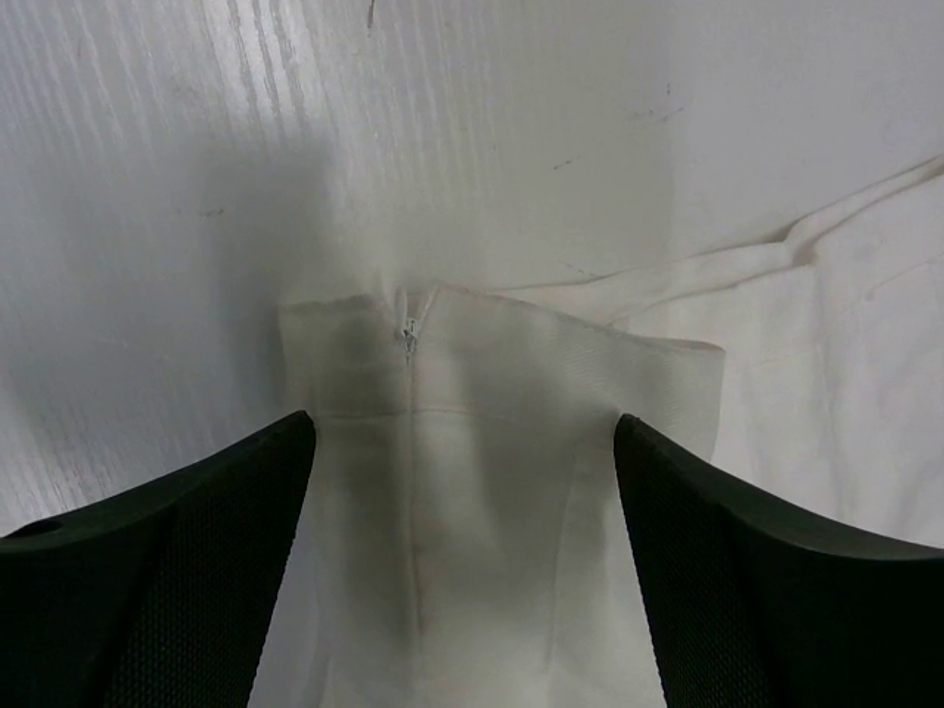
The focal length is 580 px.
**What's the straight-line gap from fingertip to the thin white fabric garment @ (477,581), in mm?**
53 millimeters

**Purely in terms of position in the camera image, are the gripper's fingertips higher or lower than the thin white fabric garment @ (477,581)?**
higher

